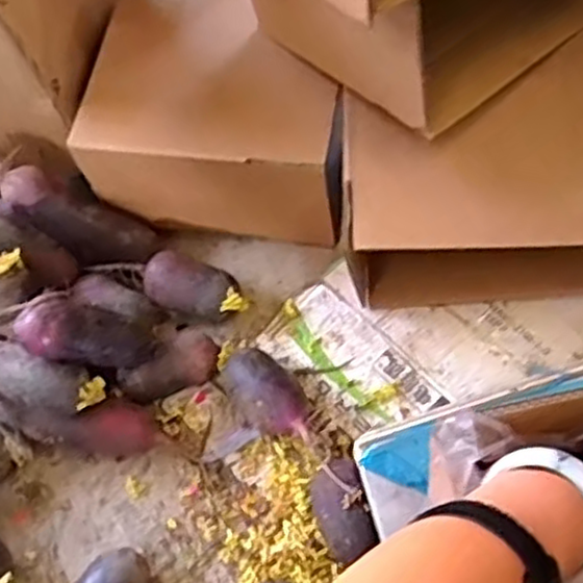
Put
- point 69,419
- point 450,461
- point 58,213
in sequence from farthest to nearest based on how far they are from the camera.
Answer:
1. point 58,213
2. point 69,419
3. point 450,461

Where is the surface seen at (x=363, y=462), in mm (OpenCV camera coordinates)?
(63, 149, 645)

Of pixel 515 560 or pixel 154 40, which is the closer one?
pixel 515 560

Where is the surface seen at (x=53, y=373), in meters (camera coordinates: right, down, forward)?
(-0.215, 0.076, 0.716)

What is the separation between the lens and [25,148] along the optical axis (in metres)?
0.869

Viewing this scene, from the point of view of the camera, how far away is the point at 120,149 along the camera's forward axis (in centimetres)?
76.8

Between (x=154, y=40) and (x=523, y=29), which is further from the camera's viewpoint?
(x=154, y=40)

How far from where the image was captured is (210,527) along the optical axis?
733 millimetres

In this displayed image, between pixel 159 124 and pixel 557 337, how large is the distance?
1.506ft

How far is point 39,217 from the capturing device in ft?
2.638

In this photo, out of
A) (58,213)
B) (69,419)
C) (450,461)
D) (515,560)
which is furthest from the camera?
(58,213)

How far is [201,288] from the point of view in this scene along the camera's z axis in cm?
79.3

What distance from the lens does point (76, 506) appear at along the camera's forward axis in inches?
29.98

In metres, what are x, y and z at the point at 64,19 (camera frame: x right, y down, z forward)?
(-0.222, -0.269, 0.792)

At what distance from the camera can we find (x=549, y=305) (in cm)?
77.8

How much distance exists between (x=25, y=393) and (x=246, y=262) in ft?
0.884

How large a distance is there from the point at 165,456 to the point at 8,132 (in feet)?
1.267

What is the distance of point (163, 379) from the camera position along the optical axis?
75.8 centimetres

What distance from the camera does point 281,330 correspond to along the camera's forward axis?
81.2 cm

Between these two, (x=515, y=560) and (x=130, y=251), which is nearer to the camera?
(x=515, y=560)

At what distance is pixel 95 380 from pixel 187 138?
25.1cm

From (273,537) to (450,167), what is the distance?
390mm

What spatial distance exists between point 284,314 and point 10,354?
0.876 ft
